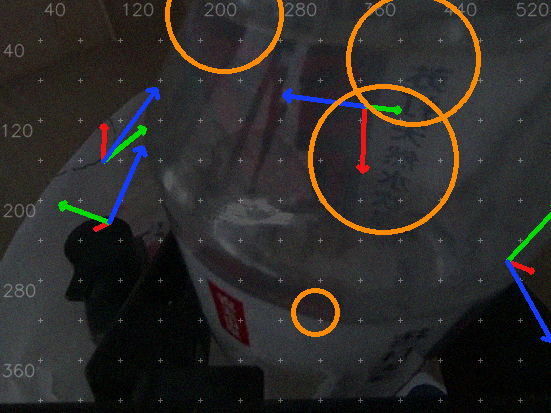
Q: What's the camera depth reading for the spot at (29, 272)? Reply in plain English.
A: 208 millimetres, roughly.
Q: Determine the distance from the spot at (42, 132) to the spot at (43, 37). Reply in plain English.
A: 184 millimetres or so.
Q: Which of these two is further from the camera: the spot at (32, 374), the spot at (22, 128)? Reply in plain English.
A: Probably the spot at (22, 128).
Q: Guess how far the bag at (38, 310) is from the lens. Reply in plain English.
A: It's 214 millimetres away.
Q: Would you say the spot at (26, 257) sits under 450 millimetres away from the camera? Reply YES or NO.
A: YES
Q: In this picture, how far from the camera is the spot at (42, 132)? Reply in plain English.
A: Somewhere near 466 millimetres.
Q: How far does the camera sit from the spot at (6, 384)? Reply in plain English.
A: Somewhere near 195 millimetres.
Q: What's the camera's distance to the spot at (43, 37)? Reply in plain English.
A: About 545 millimetres from the camera.
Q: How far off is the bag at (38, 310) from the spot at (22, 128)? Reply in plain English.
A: It's about 354 millimetres.
